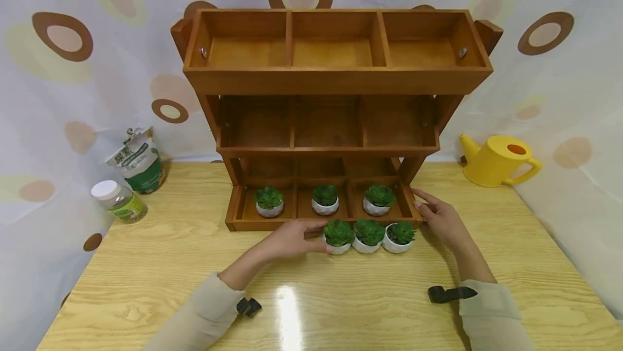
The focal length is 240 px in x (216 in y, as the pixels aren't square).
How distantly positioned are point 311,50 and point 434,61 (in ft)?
0.635

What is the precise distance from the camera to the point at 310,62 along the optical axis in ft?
1.216

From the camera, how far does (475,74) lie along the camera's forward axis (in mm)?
312

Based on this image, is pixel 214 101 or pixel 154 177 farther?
pixel 154 177

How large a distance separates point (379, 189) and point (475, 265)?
0.230 m

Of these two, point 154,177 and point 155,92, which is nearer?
point 155,92

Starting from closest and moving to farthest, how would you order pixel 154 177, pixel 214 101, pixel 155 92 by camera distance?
1. pixel 214 101
2. pixel 155 92
3. pixel 154 177

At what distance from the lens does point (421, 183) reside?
2.087 feet

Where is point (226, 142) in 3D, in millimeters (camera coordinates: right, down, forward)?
(-156, -75, 476)

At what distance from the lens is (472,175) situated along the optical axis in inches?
25.57

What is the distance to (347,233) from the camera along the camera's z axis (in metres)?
0.483

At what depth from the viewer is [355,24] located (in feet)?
1.271

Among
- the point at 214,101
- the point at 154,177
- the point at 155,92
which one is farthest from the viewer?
the point at 154,177

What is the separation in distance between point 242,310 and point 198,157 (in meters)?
0.467

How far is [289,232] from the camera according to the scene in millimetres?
428

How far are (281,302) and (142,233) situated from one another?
355mm

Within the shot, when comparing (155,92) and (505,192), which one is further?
(505,192)

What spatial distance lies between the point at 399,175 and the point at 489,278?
11.13 inches

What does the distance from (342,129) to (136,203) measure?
1.583 feet

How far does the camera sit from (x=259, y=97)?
0.476 m

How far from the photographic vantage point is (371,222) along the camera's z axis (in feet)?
1.629

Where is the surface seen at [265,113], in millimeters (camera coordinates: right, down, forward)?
(-79, -139, 477)

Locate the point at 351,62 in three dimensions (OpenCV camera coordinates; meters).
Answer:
(0.069, -0.193, 0.369)
